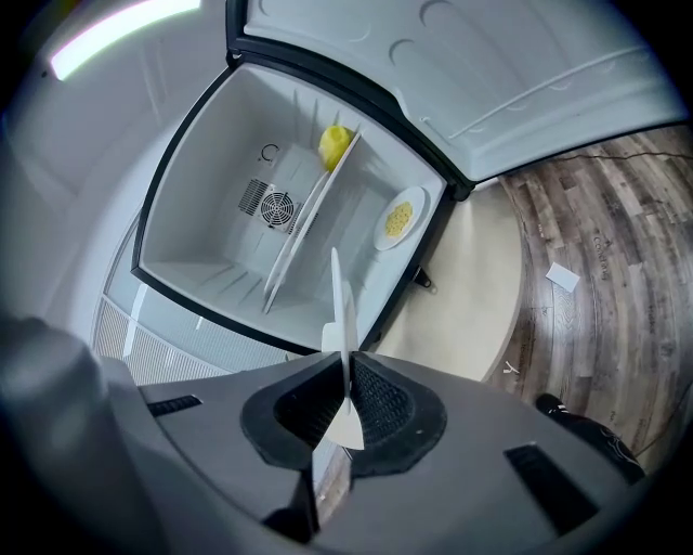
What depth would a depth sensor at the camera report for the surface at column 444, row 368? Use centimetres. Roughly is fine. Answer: 18
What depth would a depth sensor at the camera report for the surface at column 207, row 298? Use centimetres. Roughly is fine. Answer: 21
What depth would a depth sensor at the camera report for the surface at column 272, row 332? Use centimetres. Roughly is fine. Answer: 24
